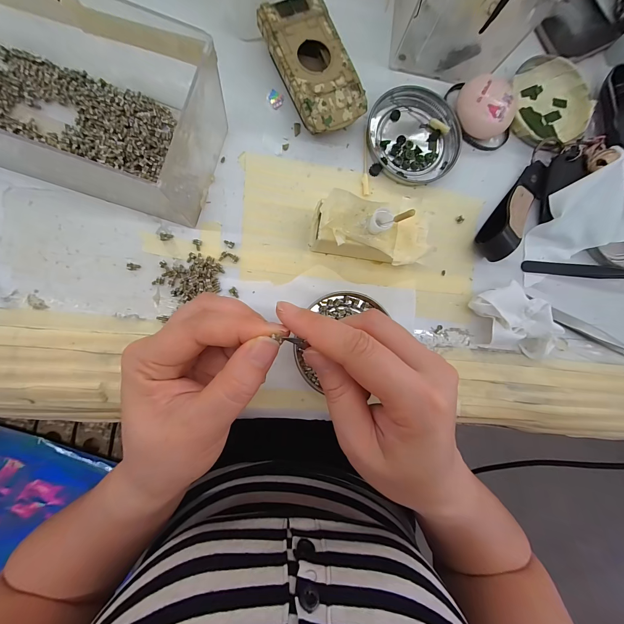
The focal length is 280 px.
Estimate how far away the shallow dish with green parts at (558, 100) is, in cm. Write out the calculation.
Edges: (535, 55), (535, 146)
Real span ≈ 8.0 cm
Span in pixels = 146 - 55 = 91 px
Distance from the camera = focal length · real span / span in pixels = 280 · 8.0 / 91 = 24.6 cm
